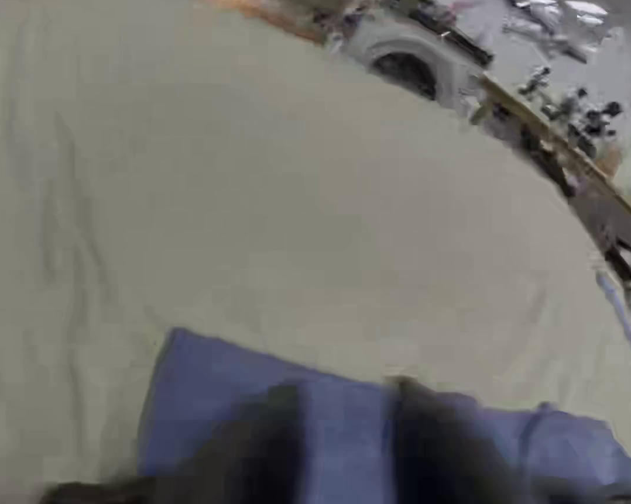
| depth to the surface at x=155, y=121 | 0.291 meters |
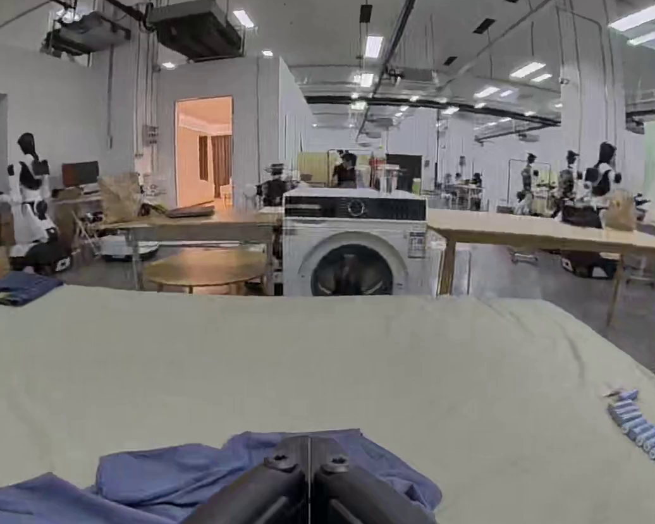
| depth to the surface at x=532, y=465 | 0.391 meters |
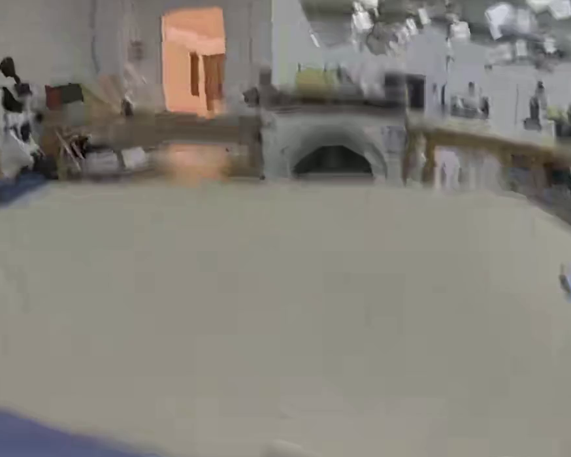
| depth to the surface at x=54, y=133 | 4.178 meters |
